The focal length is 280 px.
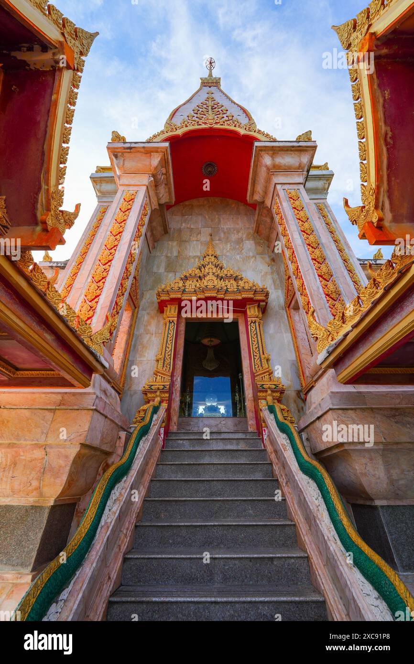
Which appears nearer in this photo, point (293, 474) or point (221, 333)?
point (293, 474)

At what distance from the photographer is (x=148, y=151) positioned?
650 cm

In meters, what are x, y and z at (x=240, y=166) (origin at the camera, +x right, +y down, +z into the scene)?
(0.96, -4.73, 7.90)

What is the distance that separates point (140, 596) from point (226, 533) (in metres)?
1.02

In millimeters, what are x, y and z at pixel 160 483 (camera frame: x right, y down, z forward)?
(-616, 2005, 3645)

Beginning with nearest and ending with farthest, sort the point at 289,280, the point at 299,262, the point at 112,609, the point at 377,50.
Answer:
the point at 112,609 → the point at 377,50 → the point at 299,262 → the point at 289,280

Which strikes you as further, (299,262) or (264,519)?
(299,262)

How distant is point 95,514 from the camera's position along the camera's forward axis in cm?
244

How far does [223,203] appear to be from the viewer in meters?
8.85

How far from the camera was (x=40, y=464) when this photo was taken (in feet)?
10.0

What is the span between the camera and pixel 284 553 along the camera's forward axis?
8.44ft

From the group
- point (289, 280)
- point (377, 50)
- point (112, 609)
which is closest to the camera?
point (112, 609)

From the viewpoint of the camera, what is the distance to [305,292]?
4906mm

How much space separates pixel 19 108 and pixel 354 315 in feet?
13.2

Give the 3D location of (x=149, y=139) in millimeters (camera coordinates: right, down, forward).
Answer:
(-1397, -4704, 6746)

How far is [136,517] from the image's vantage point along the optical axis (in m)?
3.00

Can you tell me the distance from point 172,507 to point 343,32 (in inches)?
220

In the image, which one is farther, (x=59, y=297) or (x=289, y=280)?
(x=289, y=280)

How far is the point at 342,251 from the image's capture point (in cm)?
633

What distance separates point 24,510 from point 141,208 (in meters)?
5.54

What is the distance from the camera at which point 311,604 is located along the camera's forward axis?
7.06 ft

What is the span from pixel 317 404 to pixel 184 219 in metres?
7.05

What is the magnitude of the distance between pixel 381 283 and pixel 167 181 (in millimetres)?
6255
